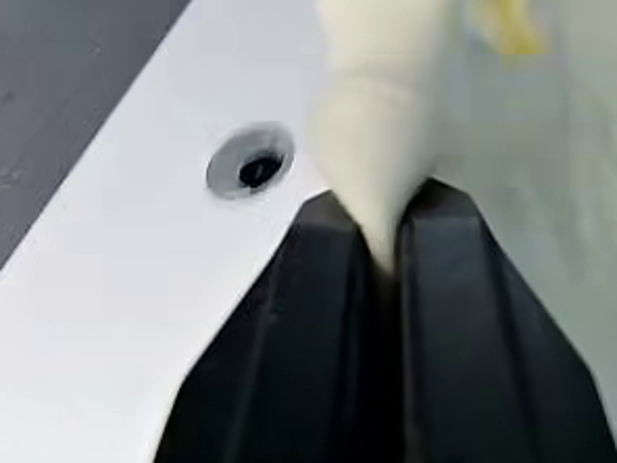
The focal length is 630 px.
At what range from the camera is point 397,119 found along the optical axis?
0.276 ft

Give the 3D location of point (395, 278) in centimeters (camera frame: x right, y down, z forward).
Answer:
(1.0, 0.5, 7.2)

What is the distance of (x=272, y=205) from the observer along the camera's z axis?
386mm

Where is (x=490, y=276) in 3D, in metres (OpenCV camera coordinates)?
(0.019, 0.005, 0.064)

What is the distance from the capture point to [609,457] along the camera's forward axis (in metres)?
0.054

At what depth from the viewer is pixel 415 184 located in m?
0.078

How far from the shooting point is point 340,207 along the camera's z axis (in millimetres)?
79

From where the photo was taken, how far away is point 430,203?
74 millimetres

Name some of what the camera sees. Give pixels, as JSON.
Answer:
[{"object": "small round cable grommet", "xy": [253, 163]}]

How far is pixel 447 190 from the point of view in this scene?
7.8 cm

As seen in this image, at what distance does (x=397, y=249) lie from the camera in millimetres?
74
